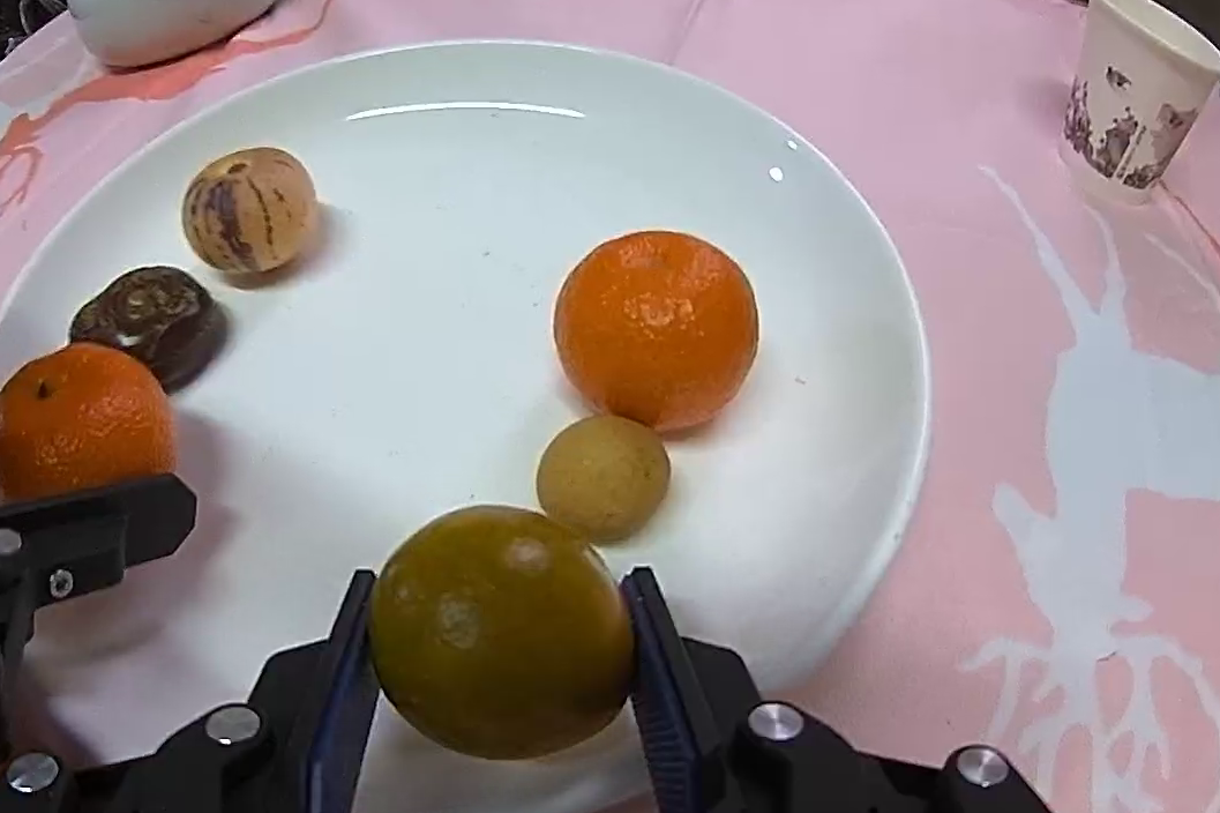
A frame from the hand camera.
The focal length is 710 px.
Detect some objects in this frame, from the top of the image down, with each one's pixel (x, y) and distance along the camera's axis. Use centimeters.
small yellow-brown fruit: [252, 210]; 18.4 cm
dark brown dried fruit: [161, 317]; 17.6 cm
small yellow-brown fruit: [603, 478]; 13.8 cm
yellow fruit: [498, 632]; 9.1 cm

